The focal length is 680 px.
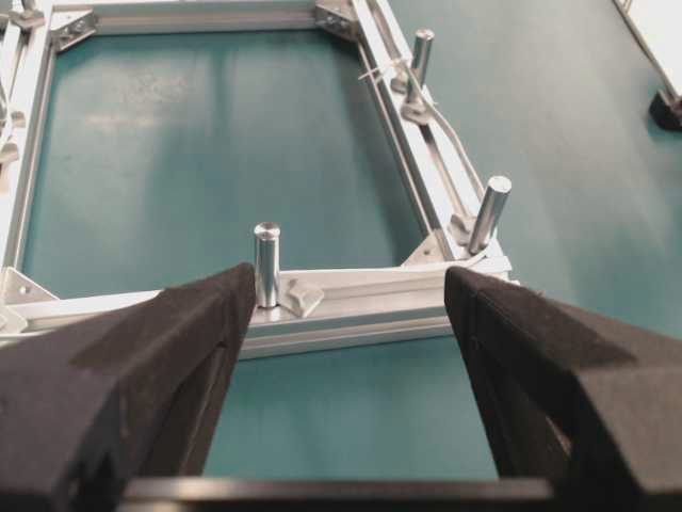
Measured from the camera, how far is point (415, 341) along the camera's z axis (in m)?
0.379

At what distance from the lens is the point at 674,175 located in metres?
0.493

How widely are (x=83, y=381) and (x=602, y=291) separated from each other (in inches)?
14.82

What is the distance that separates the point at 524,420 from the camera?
0.422 feet

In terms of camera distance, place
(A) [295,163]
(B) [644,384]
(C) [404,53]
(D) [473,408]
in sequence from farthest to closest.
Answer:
(C) [404,53]
(A) [295,163]
(D) [473,408]
(B) [644,384]

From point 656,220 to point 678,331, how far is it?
0.096 metres

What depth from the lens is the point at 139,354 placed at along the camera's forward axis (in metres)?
0.100

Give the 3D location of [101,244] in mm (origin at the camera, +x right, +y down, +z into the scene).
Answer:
(-138, -5, 413)

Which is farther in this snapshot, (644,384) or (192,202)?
(192,202)

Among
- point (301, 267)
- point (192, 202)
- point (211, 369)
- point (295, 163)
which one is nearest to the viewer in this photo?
point (211, 369)

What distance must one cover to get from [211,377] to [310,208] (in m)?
0.314

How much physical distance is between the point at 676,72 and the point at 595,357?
0.562 m

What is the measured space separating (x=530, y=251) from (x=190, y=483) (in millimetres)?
346

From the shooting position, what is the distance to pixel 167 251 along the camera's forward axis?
41.4cm

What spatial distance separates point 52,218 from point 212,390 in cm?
33.0

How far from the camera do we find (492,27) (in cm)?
62.5

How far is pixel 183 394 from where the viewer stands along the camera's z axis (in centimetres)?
13.5

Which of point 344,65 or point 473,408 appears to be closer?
point 473,408

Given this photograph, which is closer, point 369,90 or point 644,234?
point 644,234

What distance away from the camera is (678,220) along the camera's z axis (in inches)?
18.08

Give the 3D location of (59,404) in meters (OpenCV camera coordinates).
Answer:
(-0.036, 0.020, 0.090)

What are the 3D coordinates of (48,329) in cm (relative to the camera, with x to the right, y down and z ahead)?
(-14.1, 3.9, 34.2)

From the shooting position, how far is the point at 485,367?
5.44 inches
